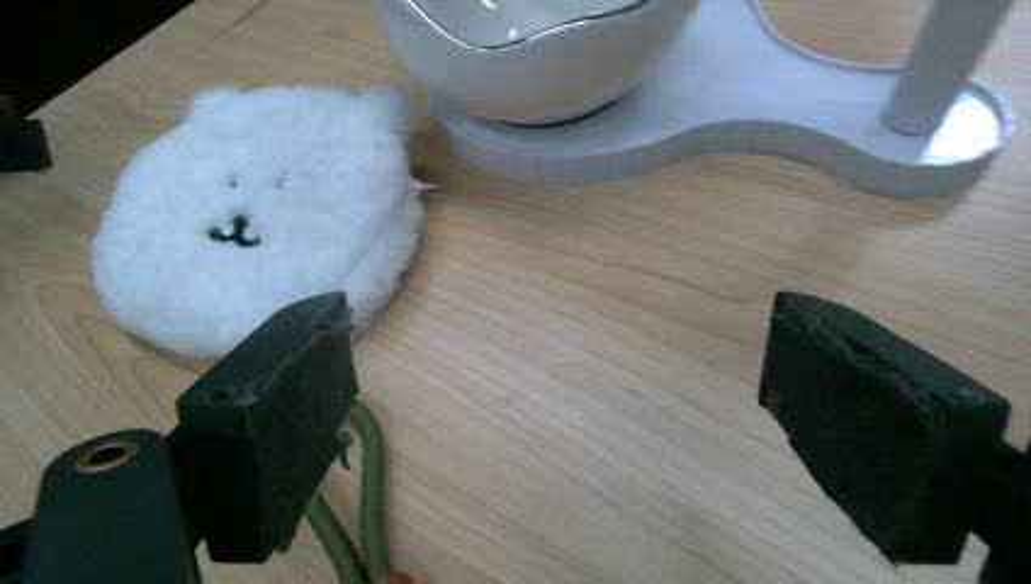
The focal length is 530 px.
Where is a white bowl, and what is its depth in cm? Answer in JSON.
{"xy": [536, 47], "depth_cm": 17.2}
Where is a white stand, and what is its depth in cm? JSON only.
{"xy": [752, 115], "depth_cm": 21.3}
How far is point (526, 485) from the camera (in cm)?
16.1
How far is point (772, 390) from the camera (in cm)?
9.2
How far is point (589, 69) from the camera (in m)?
0.182
